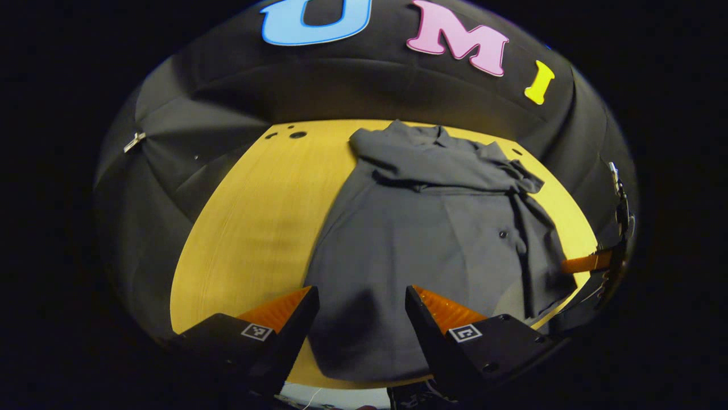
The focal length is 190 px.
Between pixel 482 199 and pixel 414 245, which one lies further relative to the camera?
pixel 482 199

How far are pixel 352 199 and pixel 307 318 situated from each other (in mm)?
224

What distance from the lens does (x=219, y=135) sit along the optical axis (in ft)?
1.430

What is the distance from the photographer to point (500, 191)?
1.012 ft

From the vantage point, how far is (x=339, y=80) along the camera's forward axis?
1.331 ft

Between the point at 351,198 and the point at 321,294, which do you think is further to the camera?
the point at 351,198

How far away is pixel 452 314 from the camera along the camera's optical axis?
0.088 metres

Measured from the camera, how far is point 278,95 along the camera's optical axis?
42.1cm

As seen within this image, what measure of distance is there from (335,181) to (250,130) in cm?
48.0

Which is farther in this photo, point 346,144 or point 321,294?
point 346,144

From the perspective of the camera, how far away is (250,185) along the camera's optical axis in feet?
1.092

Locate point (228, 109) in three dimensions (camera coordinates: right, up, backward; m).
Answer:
(-0.463, 0.391, -0.396)

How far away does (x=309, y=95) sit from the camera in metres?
0.447

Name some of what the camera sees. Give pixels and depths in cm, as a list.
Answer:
- pale wood tabletop [256, 228]: 25.8 cm
- small square black-and-white marker [256, 331]: 5.8 cm

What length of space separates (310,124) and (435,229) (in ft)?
1.793

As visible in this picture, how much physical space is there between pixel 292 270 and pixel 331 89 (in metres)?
0.553

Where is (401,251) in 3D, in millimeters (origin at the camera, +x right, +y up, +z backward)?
(50, -64, -236)

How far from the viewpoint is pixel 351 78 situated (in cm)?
40.3
